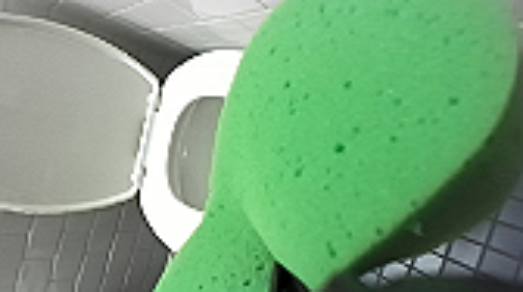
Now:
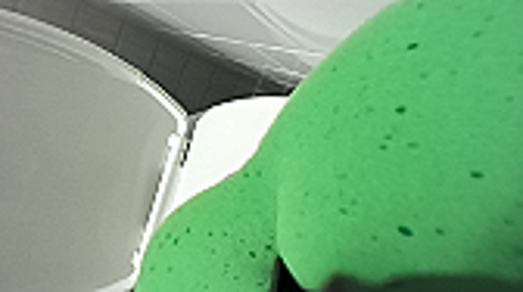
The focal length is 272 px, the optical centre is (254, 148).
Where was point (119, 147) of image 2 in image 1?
[116, 103]
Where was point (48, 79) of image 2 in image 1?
[72, 60]
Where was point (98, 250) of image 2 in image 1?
[106, 170]
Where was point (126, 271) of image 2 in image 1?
[126, 185]
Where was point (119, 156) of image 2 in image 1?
[116, 109]
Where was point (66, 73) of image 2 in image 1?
[82, 56]
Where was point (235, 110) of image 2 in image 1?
[183, 69]
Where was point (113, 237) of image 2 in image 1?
[115, 162]
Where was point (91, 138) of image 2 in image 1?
[98, 97]
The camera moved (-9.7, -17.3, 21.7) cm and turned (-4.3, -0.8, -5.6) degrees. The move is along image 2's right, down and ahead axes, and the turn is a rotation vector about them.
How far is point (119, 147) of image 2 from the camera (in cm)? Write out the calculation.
Same point in image 1: (116, 103)
Lens distortion: small
With the camera's turn undone = (116, 103) rotated by (4.3, 0.8, 5.6) degrees = (124, 69)
Shift in y = 69 − 147 = -78 px
Pixels from centre = 69 − 148 = -79 px
Depth = (focal length × move down − pixels from centre × move ahead) / shift = (272 × (-17.3) − (-79) × 21.7) / (-78) = (-4705.6 − (-1714.3)) / (-78) = -2991.3 / (-78) = 38.4 cm
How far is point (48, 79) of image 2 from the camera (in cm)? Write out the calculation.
Same point in image 1: (72, 60)
Lens distortion: small
With the camera's turn undone = (72, 60) rotated by (4.3, 0.8, 5.6) degrees = (83, 20)
Shift in y = 20 − 79 = -59 px
Pixels from centre = 20 − 148 = -128 px
Depth = (focal length × move down − pixels from centre × move ahead) / shift = (272 × (-17.3) − (-128) × 21.7) / (-59) = (-4705.6 − (-2777.6)) / (-59) = -1928 / (-59) = 32.7 cm
